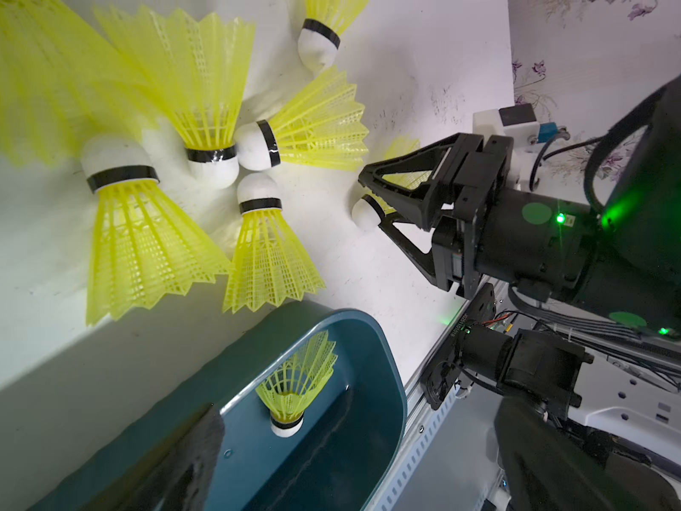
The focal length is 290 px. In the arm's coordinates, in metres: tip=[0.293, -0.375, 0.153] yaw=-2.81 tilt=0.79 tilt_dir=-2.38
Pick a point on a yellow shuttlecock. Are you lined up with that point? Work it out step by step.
Yellow shuttlecock: at (193, 57)
Spot straight below the gripper: (227, 304)
Gap right in the image: about -0.020 m
Gap up in the image: about 0.123 m
Image right, in the arm's axes = (cos(yaw), sin(yaw)) = (cos(-2.81), sin(-2.81)) = (-0.946, -0.326)
Image up, in the arm's axes = (-sin(yaw), cos(yaw)) = (0.326, -0.946)
Move = gap right * image right + gap up * image up = -0.020 * (-0.946, -0.326) + 0.123 * (0.326, -0.946) = (0.059, -0.110) m
New position = tip + move = (0.293, -0.375) + (0.059, -0.110) = (0.352, -0.485) m
Length of the move = sqrt(0.059^2 + (-0.110)^2) = 0.125 m
Lined up (within 0.02 m)? 0.125 >= 0.02, so no
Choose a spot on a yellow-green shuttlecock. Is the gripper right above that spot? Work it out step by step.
Yellow-green shuttlecock: at (153, 251)
Spot straight below the gripper: (227, 304)
Gap right in the image: about -0.042 m
Gap up in the image: about 0.045 m
Image right, in the arm's axes = (cos(yaw), sin(yaw)) = (cos(-2.81), sin(-2.81)) = (-0.946, -0.326)
Image up, in the arm's axes = (-sin(yaw), cos(yaw)) = (0.326, -0.946)
Move = gap right * image right + gap up * image up = -0.042 * (-0.946, -0.326) + 0.045 * (0.326, -0.946) = (0.054, -0.029) m
New position = tip + move = (0.293, -0.375) + (0.054, -0.029) = (0.347, -0.404) m
Length of the move = sqrt(0.054^2 + (-0.029)^2) = 0.061 m
Lined up (within 0.02 m)? 0.061 >= 0.02, so no
